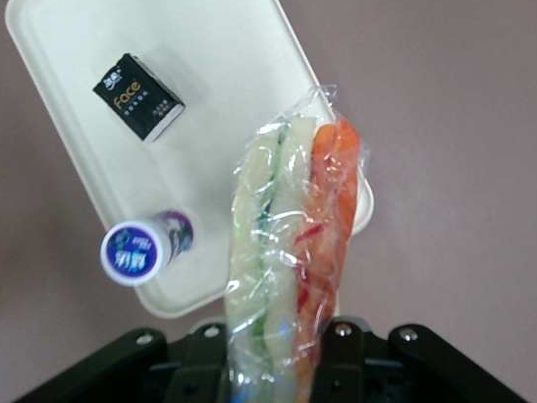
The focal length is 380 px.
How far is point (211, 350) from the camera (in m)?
0.101
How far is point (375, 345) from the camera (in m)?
0.103
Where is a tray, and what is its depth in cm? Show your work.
Pixel: (185, 0)
Edges: (74, 163), (302, 50)
Size in the image = √((302 - 74)² + (163 - 50)²) = 254 px
Actual size ≈ 27.0 cm
Distance from the camera = focal length × actual size / size in the image = 380 × 27.0 / 254 = 40.4 cm
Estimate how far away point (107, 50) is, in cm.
40.0
